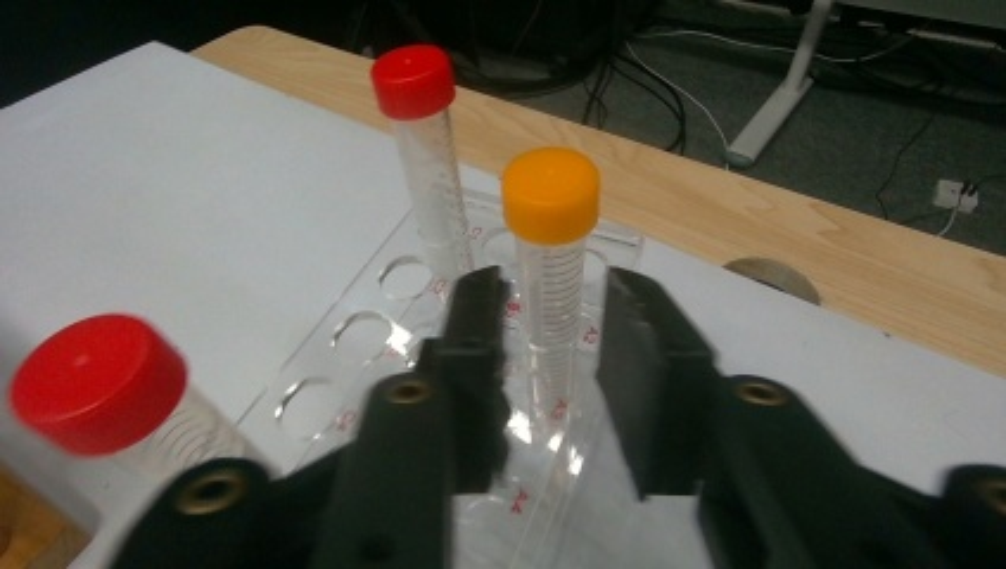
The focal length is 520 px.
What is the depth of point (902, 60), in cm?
145.9
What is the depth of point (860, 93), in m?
1.388
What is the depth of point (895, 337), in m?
0.213
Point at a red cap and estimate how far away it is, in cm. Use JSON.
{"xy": [98, 380], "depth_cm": 7.6}
